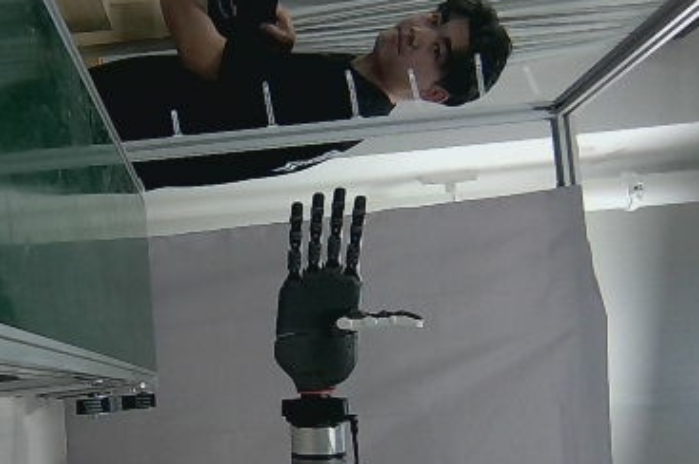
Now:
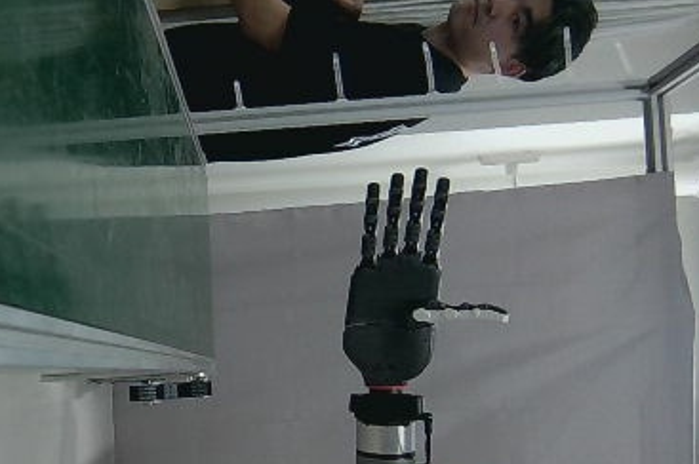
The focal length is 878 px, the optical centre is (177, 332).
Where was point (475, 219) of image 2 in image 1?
[401, 234]
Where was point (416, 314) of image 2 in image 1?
[339, 323]
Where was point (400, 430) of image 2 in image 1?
[330, 432]
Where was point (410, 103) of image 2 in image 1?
[338, 127]
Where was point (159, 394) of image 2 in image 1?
[104, 407]
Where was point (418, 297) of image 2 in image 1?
[340, 307]
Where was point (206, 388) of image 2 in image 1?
[150, 400]
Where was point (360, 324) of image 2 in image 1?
[289, 334]
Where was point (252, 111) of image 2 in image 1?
[190, 137]
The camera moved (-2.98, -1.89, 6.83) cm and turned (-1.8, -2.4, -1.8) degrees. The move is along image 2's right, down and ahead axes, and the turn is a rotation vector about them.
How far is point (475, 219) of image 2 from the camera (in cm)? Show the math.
In image 1: (401, 234)
Lens distortion: small
With the camera's turn undone = (401, 234) rotated by (1.8, 2.4, 1.8) degrees = (445, 212)
Parallax in x = 445 - 475 = -30 px
Pixels from centre = 445 - 177 = 268 px
Depth = (focal length × move right - pixels from centre × move ahead) / parallax = (878 × (-2.98) - 268 × 6.83) / (-30) = (-2616.44 - 1830.44) / (-30) = -4446.88 / (-30) = 148.2 cm
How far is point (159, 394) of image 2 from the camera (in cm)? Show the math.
In image 1: (104, 407)
Lens distortion: small
With the camera's turn undone = (104, 407) rotated by (1.8, 2.4, 1.8) degrees = (139, 377)
Parallax in x = 139 - 159 = -20 px
Pixels from centre = 139 - 177 = -38 px
Depth = (focal length × move right - pixels from centre × move ahead) / parallax = (878 × (-2.98) - (-38) × 6.83) / (-20) = (-2616.44 - (-259.54)) / (-20) = -2356.9 / (-20) = 117.8 cm
